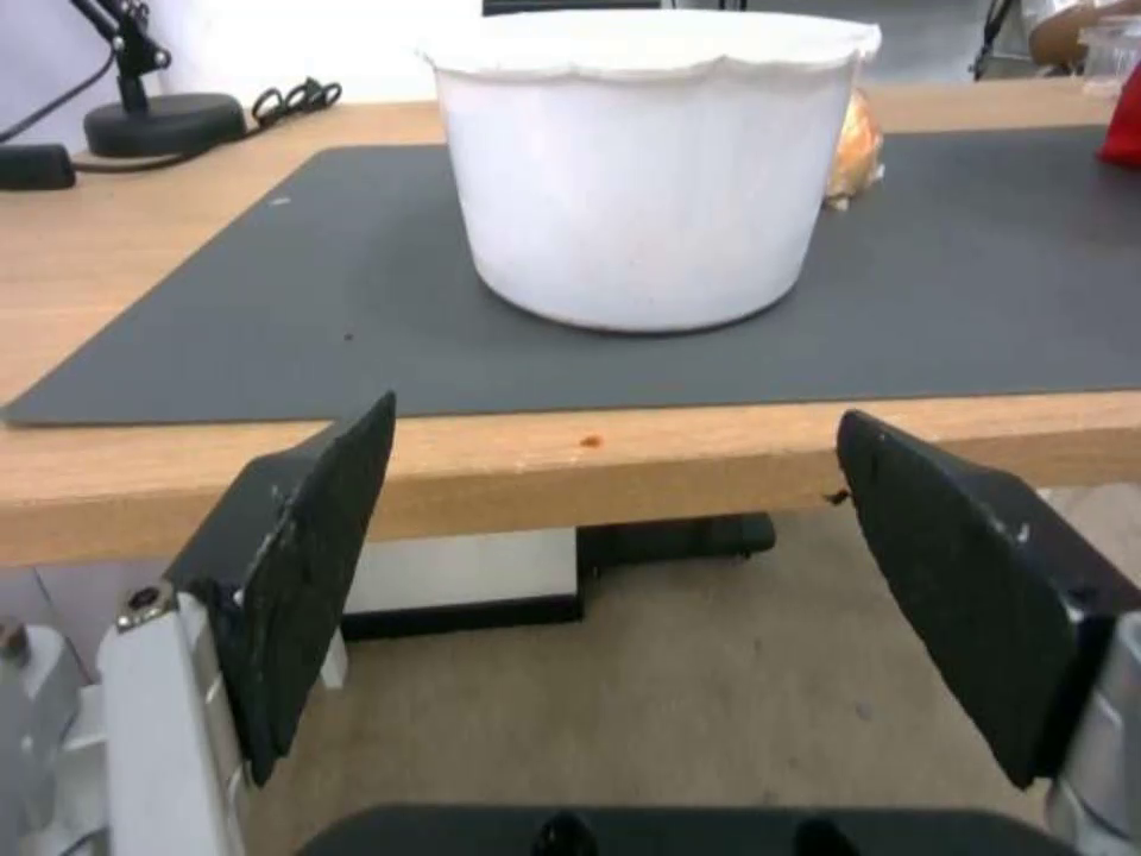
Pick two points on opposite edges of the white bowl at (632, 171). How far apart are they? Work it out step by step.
Actual span ~ 17.0 cm
Edges: (454, 171), (827, 171)
Span in the image = 827 - 454 = 373 px
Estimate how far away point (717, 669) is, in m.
1.063
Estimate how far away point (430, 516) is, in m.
0.218
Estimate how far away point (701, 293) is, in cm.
26.1
